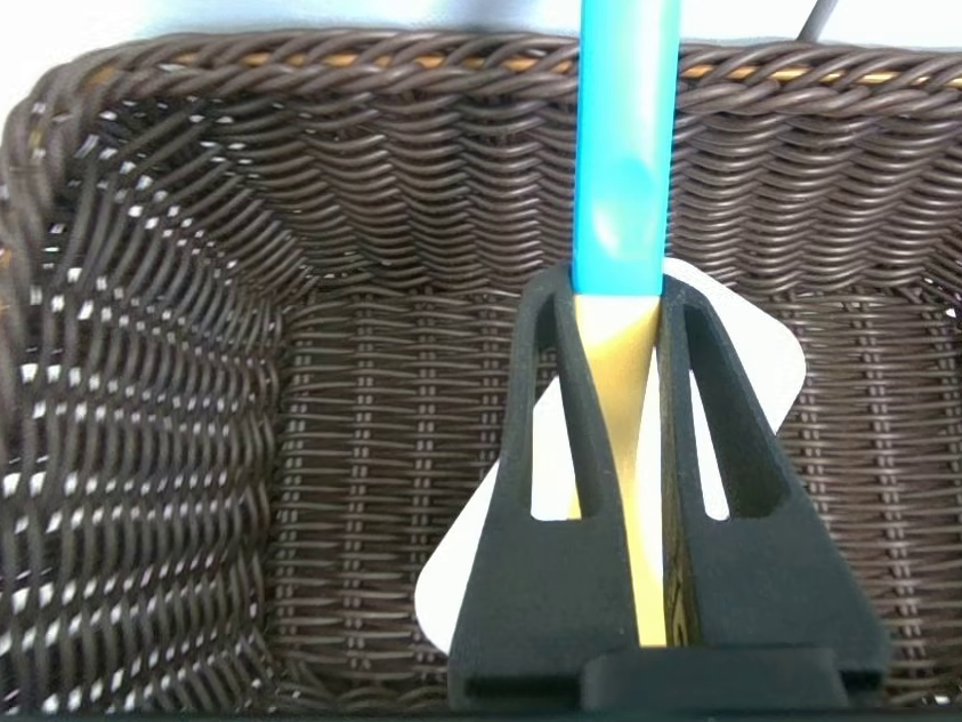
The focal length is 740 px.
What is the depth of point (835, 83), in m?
0.174
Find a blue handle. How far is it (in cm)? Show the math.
Location: (615, 21)
Opposite edges: (579, 96), (674, 100)
Apparent span = sqrt((674 - 579)^2 + (100 - 96)^2) = 95 px
Physical span ≈ 1.4 cm
Depth = focal length * physical span / apparent span = 740 * 1.4 / 95 = 10.9 cm
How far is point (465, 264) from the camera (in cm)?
24.8
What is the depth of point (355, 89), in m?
0.169
